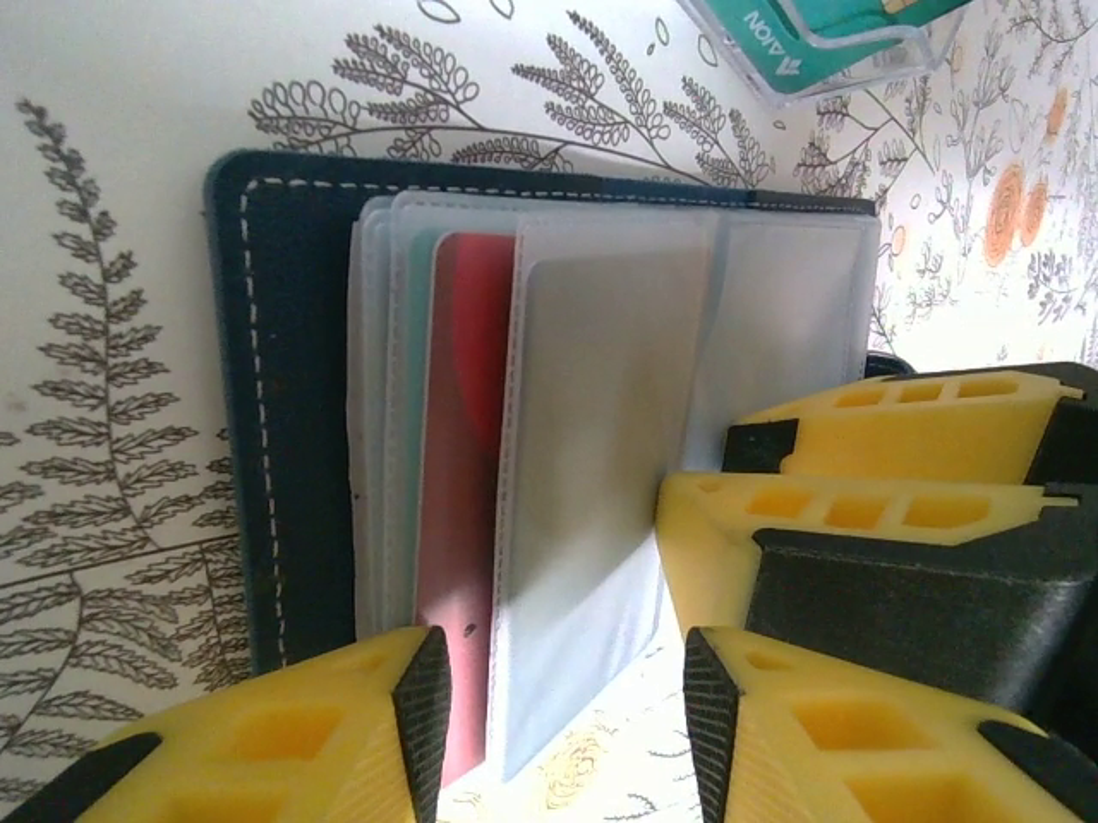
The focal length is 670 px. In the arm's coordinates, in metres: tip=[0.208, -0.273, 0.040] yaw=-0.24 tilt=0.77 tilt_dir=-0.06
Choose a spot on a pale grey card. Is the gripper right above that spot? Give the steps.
Pale grey card: pixel (592, 463)
Going straight down, the gripper lands at: (506, 615)
Offset right in the picture: about 0.020 m
Offset up in the picture: about 0.018 m
Picture right, in the arm's axes = (cos(yaw), sin(yaw)) = (cos(-0.24), sin(-0.24)) = (0.971, -0.238)
Picture up, in the arm's axes = (-sin(yaw), cos(yaw)) = (0.238, 0.971)
Move = offset right * picture right + offset up * picture up = 0.020 * (0.971, -0.238) + 0.018 * (0.238, 0.971) = (0.024, 0.013) m
Goal = tip + move = (0.208, -0.273) + (0.024, 0.013) = (0.232, -0.260) m
Length of the move = sqrt(0.024^2 + 0.013^2) = 0.027 m
Lined up (within 0.02 m)? 0.027 >= 0.02, so no
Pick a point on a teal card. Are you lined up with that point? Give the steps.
Teal card: pixel (824, 43)
Going straight down, the gripper lands at: (506, 615)
Offset right in the picture: about 0.074 m
Offset up in the picture: about 0.086 m
Picture right, in the arm's axes = (cos(yaw), sin(yaw)) = (cos(-0.24), sin(-0.24)) = (0.971, -0.238)
Picture up, in the arm's axes = (-sin(yaw), cos(yaw)) = (0.238, 0.971)
Move = offset right * picture right + offset up * picture up = 0.074 * (0.971, -0.238) + 0.086 * (0.238, 0.971) = (0.092, 0.066) m
Goal = tip + move = (0.208, -0.273) + (0.092, 0.066) = (0.300, -0.207) m
Length of the move = sqrt(0.092^2 + 0.066^2) = 0.113 m
Lined up (within 0.02 m)? 0.113 >= 0.02, so no
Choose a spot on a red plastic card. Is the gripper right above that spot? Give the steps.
Red plastic card: pixel (467, 515)
Going straight down, the gripper lands at: (506, 615)
Offset right in the picture: about -0.006 m
Offset up in the picture: about 0.019 m
Picture right, in the arm's axes = (cos(yaw), sin(yaw)) = (cos(-0.24), sin(-0.24)) = (0.971, -0.238)
Picture up, in the arm's axes = (-sin(yaw), cos(yaw)) = (0.238, 0.971)
Move = offset right * picture right + offset up * picture up = -0.006 * (0.971, -0.238) + 0.019 * (0.238, 0.971) = (-0.001, 0.020) m
Goal = tip + move = (0.208, -0.273) + (-0.001, 0.020) = (0.207, -0.253) m
Length of the move = sqrt((-0.001)^2 + 0.020^2) = 0.02002 m
Lined up (within 0.02 m)? 0.02002 >= 0.02, so no
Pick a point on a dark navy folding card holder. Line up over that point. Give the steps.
Dark navy folding card holder: pixel (283, 431)
Going straight down, the gripper lands at: (506, 615)
Offset right in the picture: about -0.026 m
Offset up in the picture: about 0.035 m
Picture right, in the arm's axes = (cos(yaw), sin(yaw)) = (cos(-0.24), sin(-0.24)) = (0.971, -0.238)
Picture up, in the arm's axes = (-sin(yaw), cos(yaw)) = (0.238, 0.971)
Move = offset right * picture right + offset up * picture up = -0.026 * (0.971, -0.238) + 0.035 * (0.238, 0.971) = (-0.017, 0.040) m
Goal = tip + move = (0.208, -0.273) + (-0.017, 0.040) = (0.191, -0.233) m
Length of the move = sqrt((-0.017)^2 + 0.040^2) = 0.043 m
Lined up before the move (within 0.02 m)? 0.043 >= 0.02, so no
